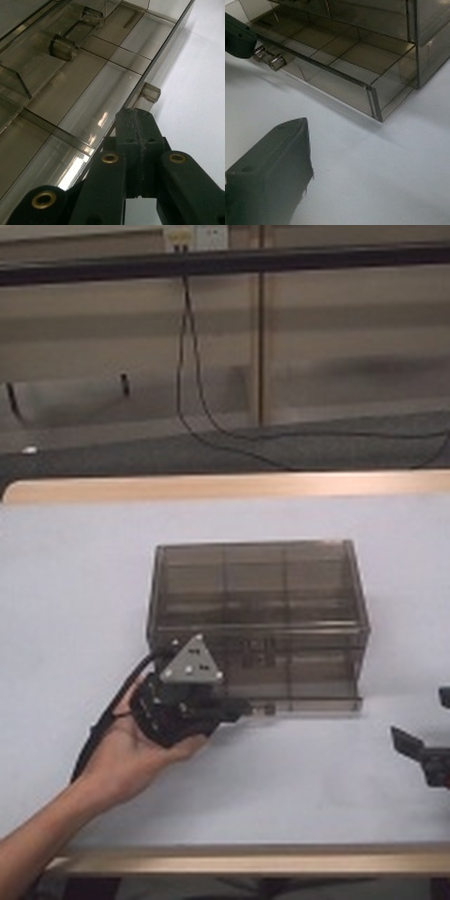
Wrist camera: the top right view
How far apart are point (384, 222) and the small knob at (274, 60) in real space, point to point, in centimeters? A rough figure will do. 15
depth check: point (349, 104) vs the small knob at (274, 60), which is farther small knob at (274, 60)
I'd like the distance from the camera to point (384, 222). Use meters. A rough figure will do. 0.13
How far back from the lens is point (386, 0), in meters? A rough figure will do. 0.15
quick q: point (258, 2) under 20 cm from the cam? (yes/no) no
